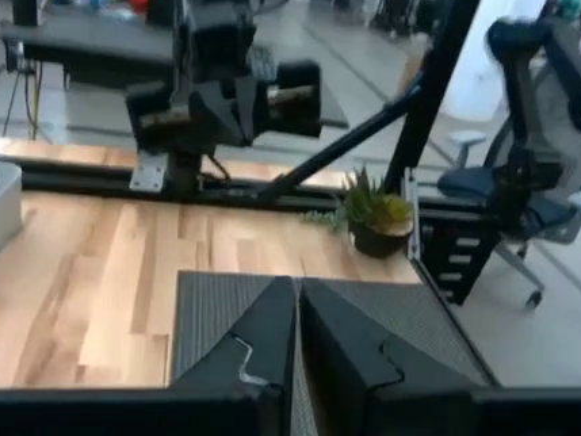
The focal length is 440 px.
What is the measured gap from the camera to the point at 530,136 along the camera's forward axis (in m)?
0.788

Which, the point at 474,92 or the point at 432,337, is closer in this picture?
the point at 432,337

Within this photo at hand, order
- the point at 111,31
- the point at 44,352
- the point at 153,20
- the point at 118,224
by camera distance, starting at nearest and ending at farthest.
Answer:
1. the point at 44,352
2. the point at 118,224
3. the point at 111,31
4. the point at 153,20

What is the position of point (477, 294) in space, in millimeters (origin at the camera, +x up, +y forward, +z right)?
(-354, 2095, 860)

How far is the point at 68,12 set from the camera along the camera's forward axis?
1.048 meters

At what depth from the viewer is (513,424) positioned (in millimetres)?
37

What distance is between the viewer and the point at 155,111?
0.399 meters

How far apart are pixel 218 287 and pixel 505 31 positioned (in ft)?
2.278

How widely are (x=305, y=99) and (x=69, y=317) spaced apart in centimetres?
34.7

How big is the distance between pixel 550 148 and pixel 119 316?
0.748 m

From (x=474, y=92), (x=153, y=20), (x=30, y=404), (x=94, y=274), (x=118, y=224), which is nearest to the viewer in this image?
(x=30, y=404)

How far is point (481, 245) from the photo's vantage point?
2.797ft

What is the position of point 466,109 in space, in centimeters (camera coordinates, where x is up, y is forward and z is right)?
(97.6, 404.2, 156.4)

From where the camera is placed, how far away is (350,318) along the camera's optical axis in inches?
3.21

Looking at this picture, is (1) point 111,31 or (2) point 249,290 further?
(1) point 111,31

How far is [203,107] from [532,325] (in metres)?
2.028

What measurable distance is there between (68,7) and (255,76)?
0.958 meters

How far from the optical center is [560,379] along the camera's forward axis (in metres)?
1.739

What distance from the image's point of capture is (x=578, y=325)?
204.5 cm

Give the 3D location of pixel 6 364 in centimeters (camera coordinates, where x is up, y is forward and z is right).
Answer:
(-14.3, 40.3, -27.6)

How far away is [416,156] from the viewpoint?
2.413 feet

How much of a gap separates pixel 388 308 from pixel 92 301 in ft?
1.228

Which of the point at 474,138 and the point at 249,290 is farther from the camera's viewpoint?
the point at 474,138
